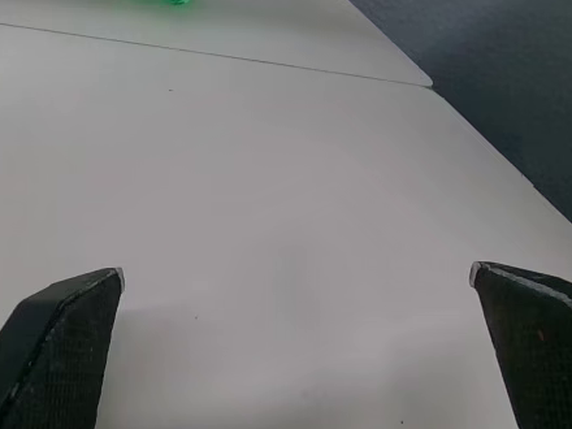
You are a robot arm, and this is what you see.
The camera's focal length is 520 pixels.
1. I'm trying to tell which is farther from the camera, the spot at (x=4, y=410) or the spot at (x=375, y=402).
the spot at (x=375, y=402)
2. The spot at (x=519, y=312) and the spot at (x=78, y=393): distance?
7.3 cm
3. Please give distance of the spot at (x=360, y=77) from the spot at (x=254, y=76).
9.1 cm
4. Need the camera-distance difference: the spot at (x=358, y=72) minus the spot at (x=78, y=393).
27.7 cm
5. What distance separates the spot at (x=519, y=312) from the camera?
8.8 cm
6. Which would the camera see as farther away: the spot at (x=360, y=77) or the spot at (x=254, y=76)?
the spot at (x=360, y=77)
